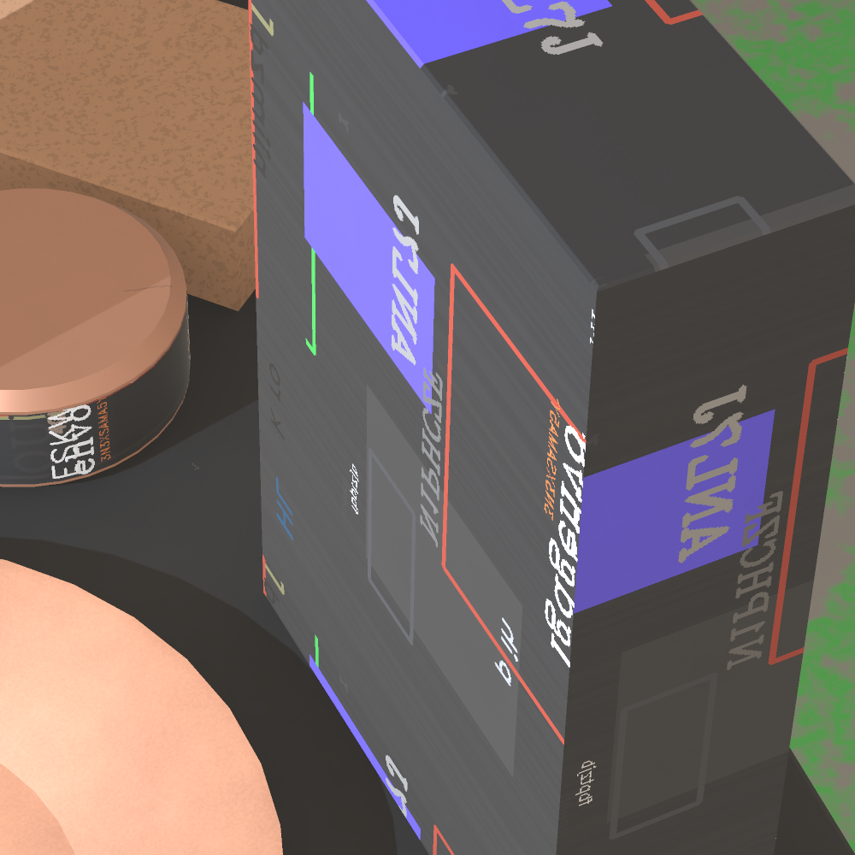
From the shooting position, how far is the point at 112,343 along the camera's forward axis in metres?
0.854

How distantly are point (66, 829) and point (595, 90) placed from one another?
0.249 m

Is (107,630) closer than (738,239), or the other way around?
(738,239)

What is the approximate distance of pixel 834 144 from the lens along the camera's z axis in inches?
82.99

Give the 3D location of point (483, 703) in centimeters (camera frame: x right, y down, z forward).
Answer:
(1.2, 5.9, 71.4)

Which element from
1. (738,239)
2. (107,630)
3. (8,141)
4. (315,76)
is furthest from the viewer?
(8,141)

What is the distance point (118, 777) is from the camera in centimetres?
78.6

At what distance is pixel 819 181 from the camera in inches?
23.99

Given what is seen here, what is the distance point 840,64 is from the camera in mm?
2165

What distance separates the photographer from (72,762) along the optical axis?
792mm

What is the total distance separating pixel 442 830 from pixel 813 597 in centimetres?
108.9

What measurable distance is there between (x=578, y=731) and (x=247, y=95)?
1.013ft

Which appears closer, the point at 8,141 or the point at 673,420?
the point at 673,420

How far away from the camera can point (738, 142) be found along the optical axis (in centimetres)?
61.7

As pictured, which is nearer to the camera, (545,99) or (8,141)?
(545,99)

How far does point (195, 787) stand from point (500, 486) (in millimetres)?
153

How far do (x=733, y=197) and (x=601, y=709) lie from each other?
0.122 m

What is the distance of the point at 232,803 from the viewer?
77.4cm

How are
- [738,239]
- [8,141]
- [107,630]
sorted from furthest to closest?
[8,141]
[107,630]
[738,239]

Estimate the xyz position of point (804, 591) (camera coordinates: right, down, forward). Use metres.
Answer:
(0.076, 0.033, 0.681)

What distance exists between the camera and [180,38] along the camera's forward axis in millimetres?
949

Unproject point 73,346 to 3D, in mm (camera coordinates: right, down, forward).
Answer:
(-90, -21, 853)

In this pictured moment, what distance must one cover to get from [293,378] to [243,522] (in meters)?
0.104
